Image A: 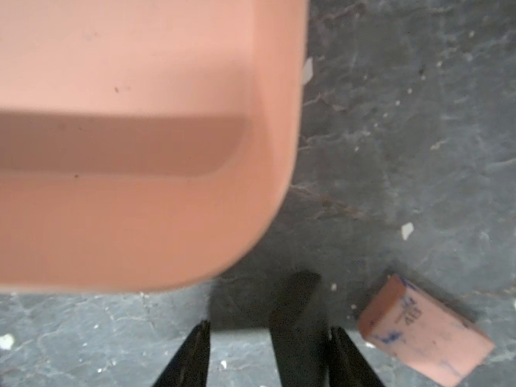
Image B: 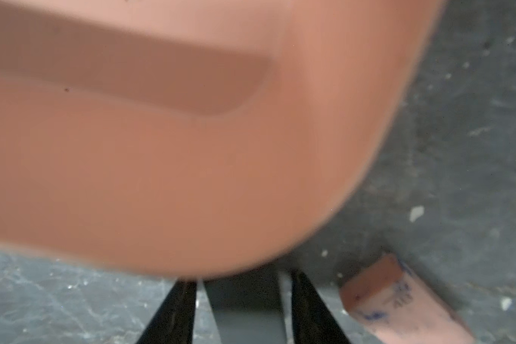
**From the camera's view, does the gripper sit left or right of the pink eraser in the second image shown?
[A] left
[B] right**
[A]

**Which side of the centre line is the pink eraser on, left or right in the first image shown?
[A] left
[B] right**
[B]

